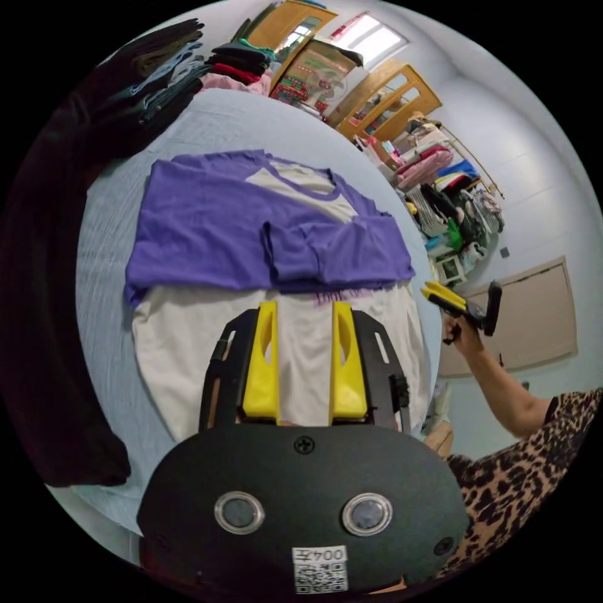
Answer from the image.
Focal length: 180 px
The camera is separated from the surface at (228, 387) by 6.7 cm.
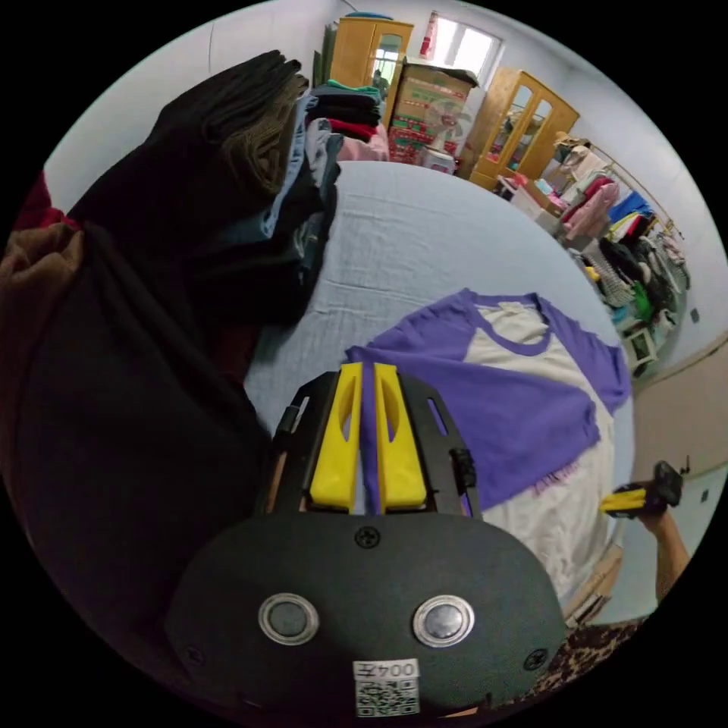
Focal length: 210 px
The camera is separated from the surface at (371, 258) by 31.9 cm.
